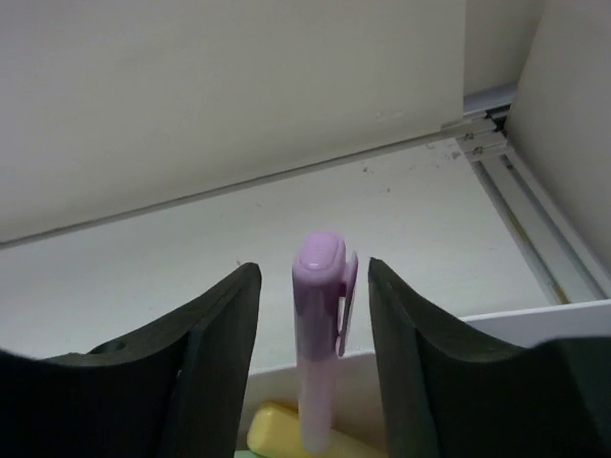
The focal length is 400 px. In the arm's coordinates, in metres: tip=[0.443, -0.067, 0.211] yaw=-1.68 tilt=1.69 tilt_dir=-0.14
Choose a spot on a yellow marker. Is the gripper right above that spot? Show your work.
Yellow marker: at (272, 437)
Spot straight below the gripper: (344, 344)
Error right in the picture ~ -0.043 m
Error up in the picture ~ -0.026 m
Picture right, in the arm's axes = (cos(yaw), sin(yaw)) = (cos(-1.68), sin(-1.68)) = (-0.109, -0.994)
Picture up, in the arm's axes = (-sin(yaw), cos(yaw)) = (0.994, -0.109)
Move = error right * picture right + error up * picture up = -0.043 * (-0.109, -0.994) + (-0.026) * (0.994, -0.109) = (-0.021, 0.046) m
New position = tip + move = (0.443, -0.067) + (-0.021, 0.046) = (0.422, -0.021) m
Length of the move = sqrt((-0.021)**2 + 0.046**2) = 0.051 m
Lined up (within 0.02 m)? 0.051 >= 0.02, so no
